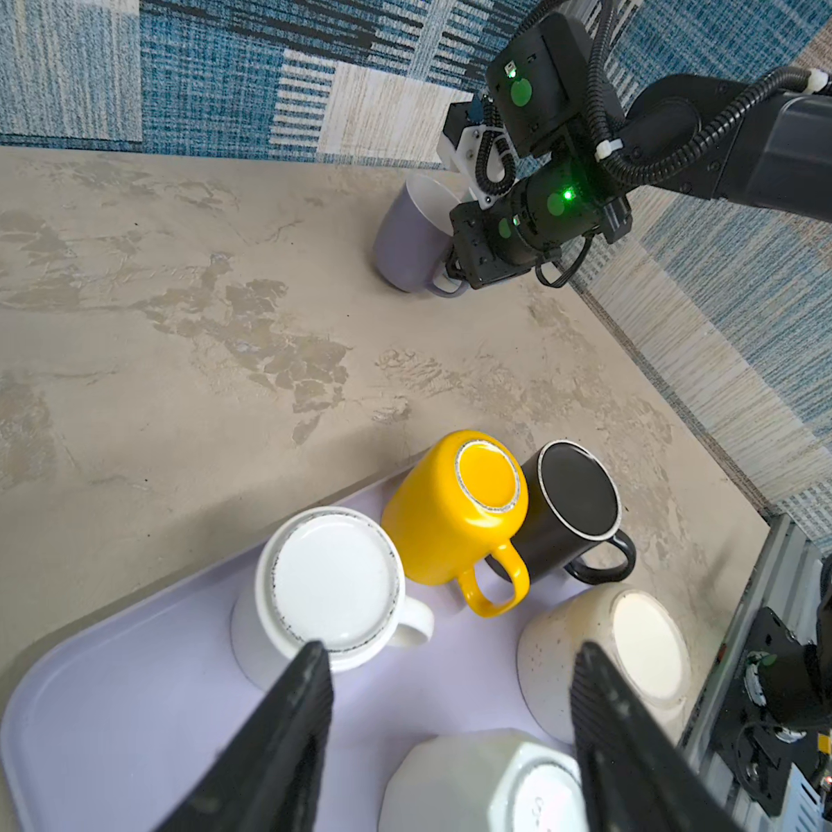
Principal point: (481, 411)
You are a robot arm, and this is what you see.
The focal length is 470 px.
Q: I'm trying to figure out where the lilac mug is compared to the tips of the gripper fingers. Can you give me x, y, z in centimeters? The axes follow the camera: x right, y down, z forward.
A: (-4.7, -20.3, 39.6)
